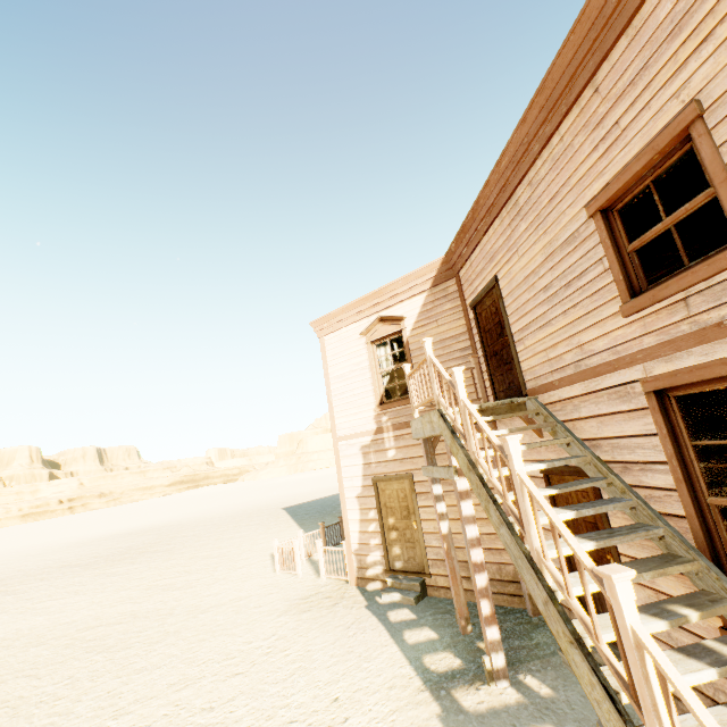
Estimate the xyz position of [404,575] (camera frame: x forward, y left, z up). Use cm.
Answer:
(817, -93, -476)

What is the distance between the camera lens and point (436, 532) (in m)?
7.84

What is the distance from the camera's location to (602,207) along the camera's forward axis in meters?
3.93

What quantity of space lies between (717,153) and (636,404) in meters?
2.30

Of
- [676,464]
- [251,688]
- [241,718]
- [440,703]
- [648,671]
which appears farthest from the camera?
[251,688]

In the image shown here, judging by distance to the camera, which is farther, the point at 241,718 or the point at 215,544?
the point at 215,544

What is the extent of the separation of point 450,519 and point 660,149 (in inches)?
271

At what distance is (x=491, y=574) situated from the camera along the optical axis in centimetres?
704

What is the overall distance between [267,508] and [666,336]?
31.2 m

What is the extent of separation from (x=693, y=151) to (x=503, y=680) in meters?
6.22

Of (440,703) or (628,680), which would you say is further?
(440,703)

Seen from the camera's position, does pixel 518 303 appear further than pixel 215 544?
No

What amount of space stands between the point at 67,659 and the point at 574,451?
10.5 m

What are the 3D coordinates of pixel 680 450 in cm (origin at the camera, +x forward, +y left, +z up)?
(346, -302, -83)

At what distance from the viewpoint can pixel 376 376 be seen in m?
9.30

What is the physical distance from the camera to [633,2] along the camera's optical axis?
10.7ft

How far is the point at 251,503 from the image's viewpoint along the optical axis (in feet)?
120

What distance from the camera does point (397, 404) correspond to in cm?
871

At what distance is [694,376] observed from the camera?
3166mm

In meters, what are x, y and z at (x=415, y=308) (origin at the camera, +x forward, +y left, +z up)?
(8.70, -1.24, 1.32)

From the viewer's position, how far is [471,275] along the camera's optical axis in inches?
287

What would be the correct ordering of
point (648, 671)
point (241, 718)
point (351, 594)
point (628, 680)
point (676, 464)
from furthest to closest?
1. point (351, 594)
2. point (241, 718)
3. point (676, 464)
4. point (628, 680)
5. point (648, 671)

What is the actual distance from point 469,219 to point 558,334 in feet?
9.78
